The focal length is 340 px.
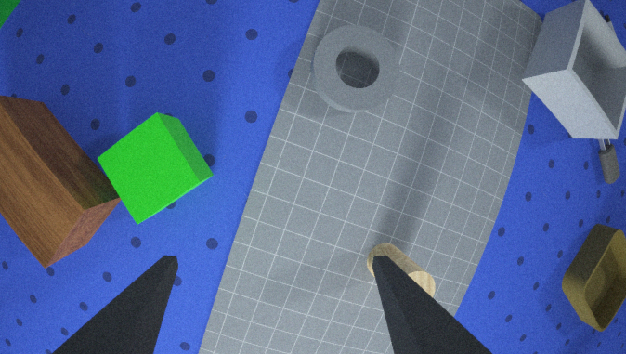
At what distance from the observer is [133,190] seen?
0.19 meters

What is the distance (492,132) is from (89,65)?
344 mm

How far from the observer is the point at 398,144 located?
0.838ft

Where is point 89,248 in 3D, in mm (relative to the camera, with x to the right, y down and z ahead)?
(-186, 59, 233)

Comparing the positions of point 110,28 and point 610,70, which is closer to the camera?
point 110,28

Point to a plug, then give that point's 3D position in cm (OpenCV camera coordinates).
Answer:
[608,161], at (33.3, -2.1, 27.6)

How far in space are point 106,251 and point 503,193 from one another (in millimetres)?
348

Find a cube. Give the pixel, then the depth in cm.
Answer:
[154, 165], 18.8 cm

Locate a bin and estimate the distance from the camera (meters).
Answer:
[591, 65], 0.270 meters

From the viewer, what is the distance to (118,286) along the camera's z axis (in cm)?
23.9

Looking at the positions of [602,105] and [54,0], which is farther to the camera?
[602,105]

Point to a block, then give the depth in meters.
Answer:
[39,177], 0.165 meters

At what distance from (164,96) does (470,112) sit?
0.25 metres

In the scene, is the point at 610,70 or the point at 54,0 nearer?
the point at 54,0

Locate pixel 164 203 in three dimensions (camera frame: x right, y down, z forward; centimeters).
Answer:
(-9.0, 1.5, 19.0)

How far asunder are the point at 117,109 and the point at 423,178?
248 millimetres

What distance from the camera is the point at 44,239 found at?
0.17 metres

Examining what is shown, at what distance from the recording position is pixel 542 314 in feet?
0.98

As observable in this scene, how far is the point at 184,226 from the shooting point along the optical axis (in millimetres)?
242

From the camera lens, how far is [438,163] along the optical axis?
0.26 metres

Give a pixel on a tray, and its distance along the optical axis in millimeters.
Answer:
(604, 281), 307 millimeters

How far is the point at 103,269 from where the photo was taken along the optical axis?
236 mm
